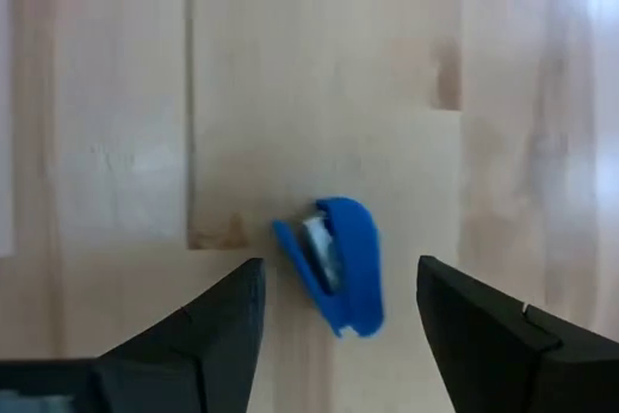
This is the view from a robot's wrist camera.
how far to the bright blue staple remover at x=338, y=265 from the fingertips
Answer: It measures 0.2 inches.
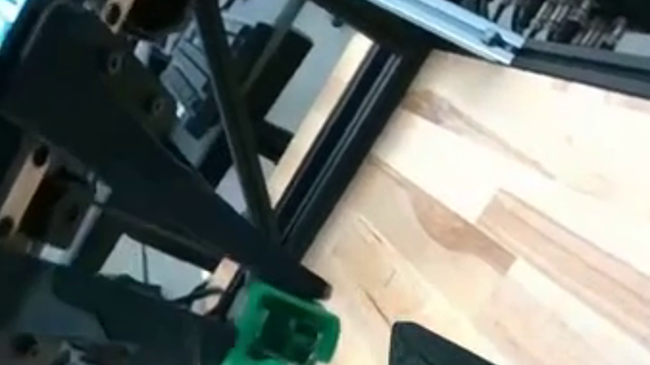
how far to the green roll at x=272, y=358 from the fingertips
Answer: It measures 0.8 inches.
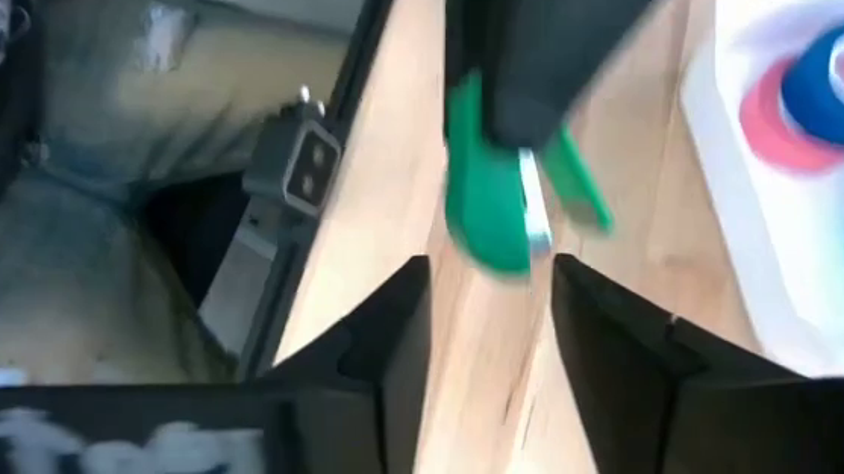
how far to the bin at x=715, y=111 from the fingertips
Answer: It measures 7.3 inches.
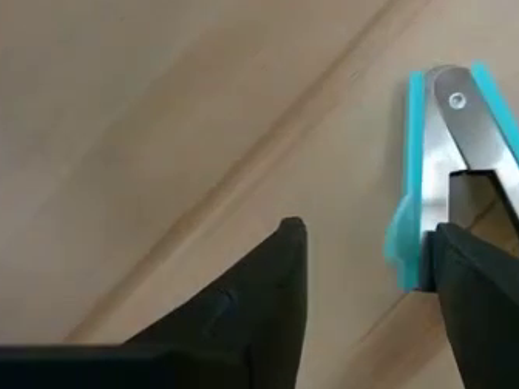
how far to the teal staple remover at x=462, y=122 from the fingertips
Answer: It measures 1.6 inches.
